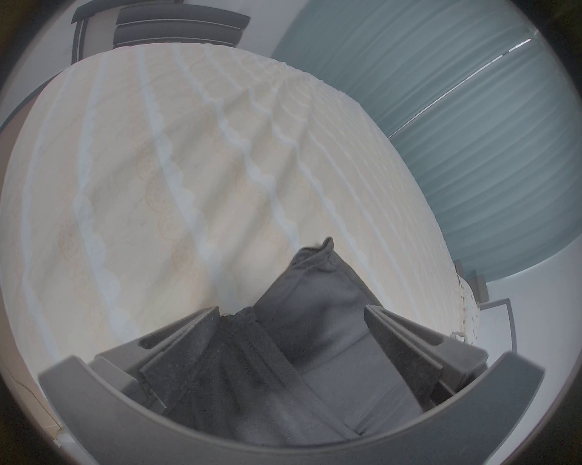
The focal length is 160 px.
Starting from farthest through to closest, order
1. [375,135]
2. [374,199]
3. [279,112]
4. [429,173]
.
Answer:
1. [429,173]
2. [375,135]
3. [374,199]
4. [279,112]

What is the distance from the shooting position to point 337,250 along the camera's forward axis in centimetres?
17.8

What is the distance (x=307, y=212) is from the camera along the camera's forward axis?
0.568 feet

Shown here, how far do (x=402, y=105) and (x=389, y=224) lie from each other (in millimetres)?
1283

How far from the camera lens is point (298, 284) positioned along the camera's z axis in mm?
132

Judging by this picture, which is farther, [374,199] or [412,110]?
[412,110]

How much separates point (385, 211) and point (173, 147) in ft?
1.186

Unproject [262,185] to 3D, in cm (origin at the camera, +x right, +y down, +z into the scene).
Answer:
(-2.7, -4.6, 15.1)

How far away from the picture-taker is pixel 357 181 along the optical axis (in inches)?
10.83

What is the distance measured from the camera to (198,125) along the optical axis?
0.134 metres

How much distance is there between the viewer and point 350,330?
0.140 metres

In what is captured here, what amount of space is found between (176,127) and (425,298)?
0.555 metres

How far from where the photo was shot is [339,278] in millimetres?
157

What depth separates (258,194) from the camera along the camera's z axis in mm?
145

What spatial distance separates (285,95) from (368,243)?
0.335 meters

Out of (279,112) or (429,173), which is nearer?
(279,112)

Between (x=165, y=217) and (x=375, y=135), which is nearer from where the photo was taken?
(x=165, y=217)

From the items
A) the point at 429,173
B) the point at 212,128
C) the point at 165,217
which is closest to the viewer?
the point at 165,217

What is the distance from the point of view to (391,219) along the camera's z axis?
0.306 meters

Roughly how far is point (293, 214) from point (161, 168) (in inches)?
5.09

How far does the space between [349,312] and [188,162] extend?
0.696 feet

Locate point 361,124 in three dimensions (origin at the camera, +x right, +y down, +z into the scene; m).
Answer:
(0.291, -0.443, 0.535)

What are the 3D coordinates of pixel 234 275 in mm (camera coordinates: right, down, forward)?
(-41, 31, 109)
